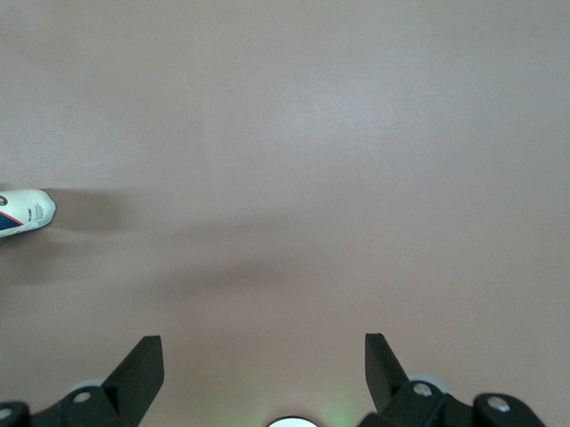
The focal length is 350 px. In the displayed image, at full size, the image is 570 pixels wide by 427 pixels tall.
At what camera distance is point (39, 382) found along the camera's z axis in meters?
0.703

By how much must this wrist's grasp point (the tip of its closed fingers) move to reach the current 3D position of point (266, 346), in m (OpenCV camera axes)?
(-0.030, 0.202, 0.520)

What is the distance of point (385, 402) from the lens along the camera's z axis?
11.9 cm

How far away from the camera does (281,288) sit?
66.4 cm

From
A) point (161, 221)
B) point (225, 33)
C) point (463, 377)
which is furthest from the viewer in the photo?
point (463, 377)

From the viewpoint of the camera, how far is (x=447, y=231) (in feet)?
2.101

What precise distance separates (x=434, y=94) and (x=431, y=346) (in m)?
0.479

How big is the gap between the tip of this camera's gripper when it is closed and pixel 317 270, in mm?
500

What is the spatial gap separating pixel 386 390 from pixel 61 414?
4.00 inches

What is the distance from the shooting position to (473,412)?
0.326 ft

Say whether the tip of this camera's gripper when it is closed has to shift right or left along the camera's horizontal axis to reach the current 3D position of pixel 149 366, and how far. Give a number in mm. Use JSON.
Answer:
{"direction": "left", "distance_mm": 45}

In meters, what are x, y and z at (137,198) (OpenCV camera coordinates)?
(-0.279, -0.030, 0.640)

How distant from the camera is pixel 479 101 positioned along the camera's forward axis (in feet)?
1.970

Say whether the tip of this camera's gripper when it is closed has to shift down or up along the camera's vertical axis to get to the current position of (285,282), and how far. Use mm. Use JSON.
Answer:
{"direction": "down", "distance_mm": 70}

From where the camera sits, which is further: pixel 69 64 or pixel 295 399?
pixel 295 399

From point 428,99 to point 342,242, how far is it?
0.974 ft

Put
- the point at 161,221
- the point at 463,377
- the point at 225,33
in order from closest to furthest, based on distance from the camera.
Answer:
the point at 225,33 → the point at 161,221 → the point at 463,377

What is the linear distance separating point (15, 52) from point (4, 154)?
183 millimetres

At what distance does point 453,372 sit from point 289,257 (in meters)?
0.408

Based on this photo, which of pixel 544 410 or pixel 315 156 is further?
pixel 544 410

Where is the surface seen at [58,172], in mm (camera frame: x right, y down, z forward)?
(-425, -80, 634)

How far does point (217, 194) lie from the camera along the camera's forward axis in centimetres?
63.6

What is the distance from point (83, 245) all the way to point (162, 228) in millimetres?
160

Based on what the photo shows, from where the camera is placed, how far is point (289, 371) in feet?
2.273

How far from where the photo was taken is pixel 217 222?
2.114 feet

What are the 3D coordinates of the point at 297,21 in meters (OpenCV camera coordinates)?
(0.018, -0.330, 0.585)

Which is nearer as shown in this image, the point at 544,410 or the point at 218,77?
the point at 218,77
